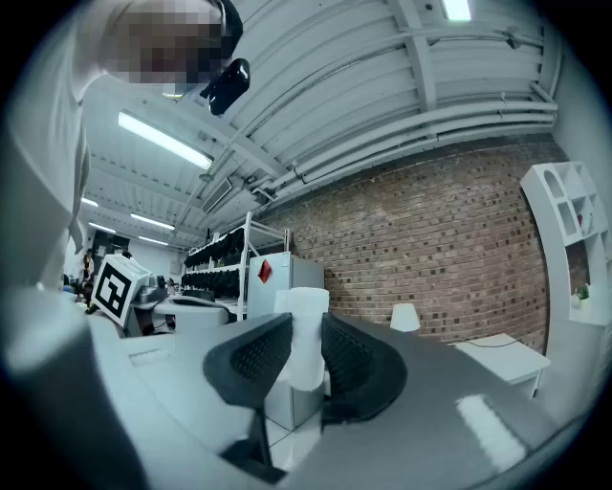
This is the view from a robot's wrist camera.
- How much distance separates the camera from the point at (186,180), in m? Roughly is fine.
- 2.07 m
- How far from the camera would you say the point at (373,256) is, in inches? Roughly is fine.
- 49 in
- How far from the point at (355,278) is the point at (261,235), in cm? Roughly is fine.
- 116 cm
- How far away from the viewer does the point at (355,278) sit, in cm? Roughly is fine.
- 131 cm
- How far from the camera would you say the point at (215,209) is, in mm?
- 2590 mm
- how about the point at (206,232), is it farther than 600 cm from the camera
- No
